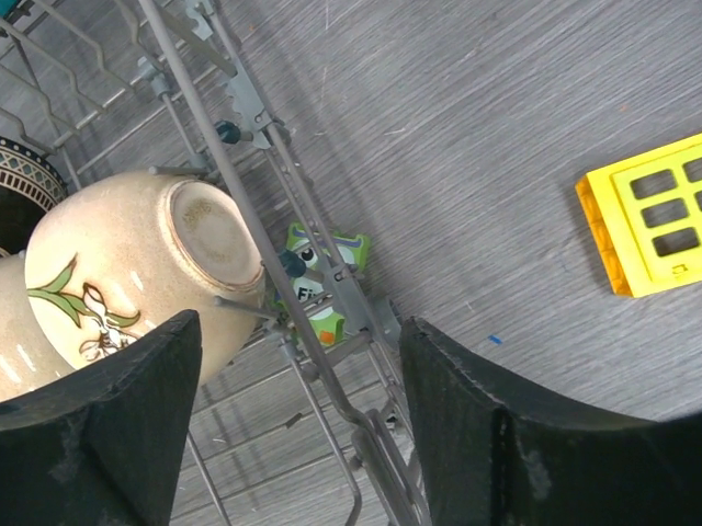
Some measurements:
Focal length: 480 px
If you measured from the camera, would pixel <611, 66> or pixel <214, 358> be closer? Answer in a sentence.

Pixel <214, 358> is nearer the lens.

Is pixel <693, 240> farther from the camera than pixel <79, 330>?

yes

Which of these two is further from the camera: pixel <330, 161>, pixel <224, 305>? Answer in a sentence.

That would be pixel <330, 161>.

